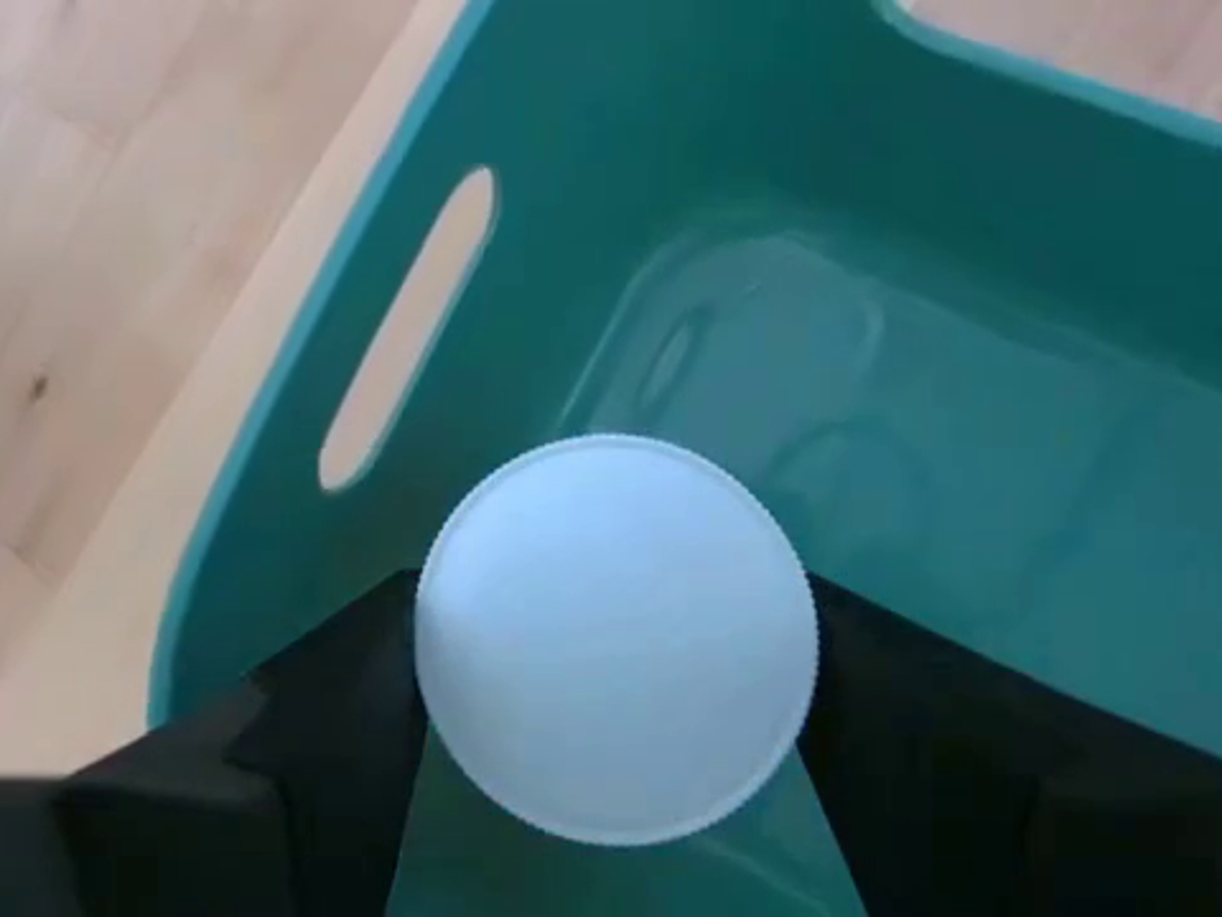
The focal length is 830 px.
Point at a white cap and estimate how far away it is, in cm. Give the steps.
Position in the image: (617, 620)
Endpoints: (616, 436), (616, 844)
Apparent size = 844 - 436 = 408 px
True size ~ 4.3 cm
Distance = focal length * true size / apparent size = 830 * 4.3 / 408 = 8.7 cm
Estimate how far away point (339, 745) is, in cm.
7.1
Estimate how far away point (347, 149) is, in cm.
17.8
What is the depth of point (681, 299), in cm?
16.0
